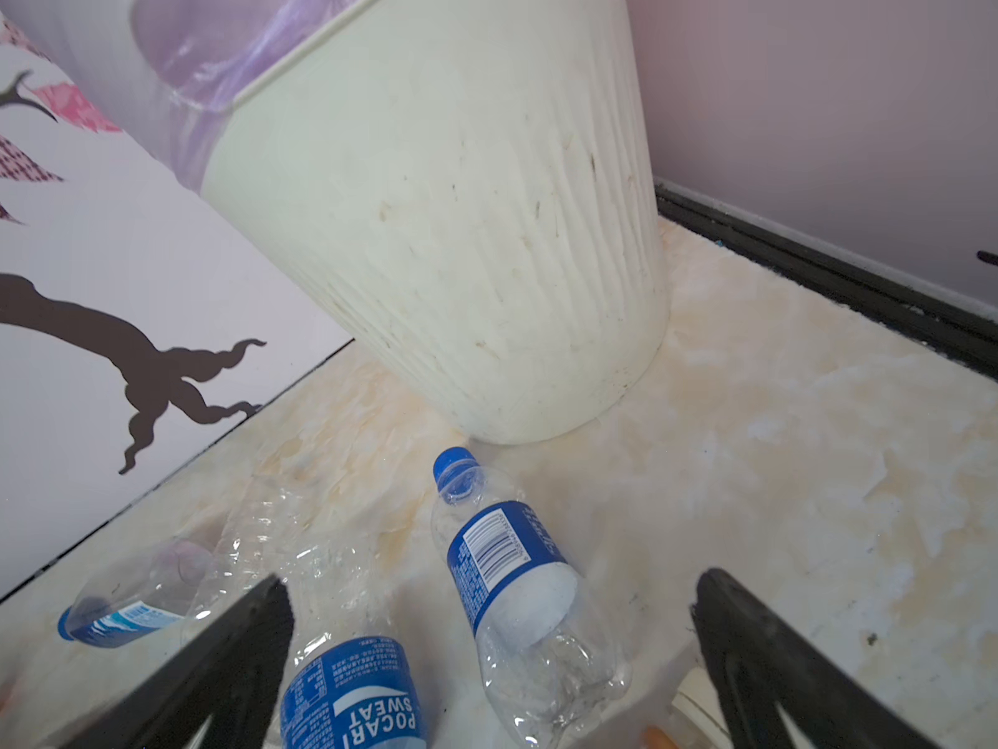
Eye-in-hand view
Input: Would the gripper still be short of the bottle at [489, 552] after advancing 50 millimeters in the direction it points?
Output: Yes
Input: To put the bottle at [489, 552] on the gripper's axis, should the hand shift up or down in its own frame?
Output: In the end effector's frame, pointing straight at the bottle at [489, 552] requires the gripper to move down.
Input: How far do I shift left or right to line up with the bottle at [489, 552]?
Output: With respect to the gripper tips, the lateral displacement of the bottle at [489, 552] is 3 millimeters left.
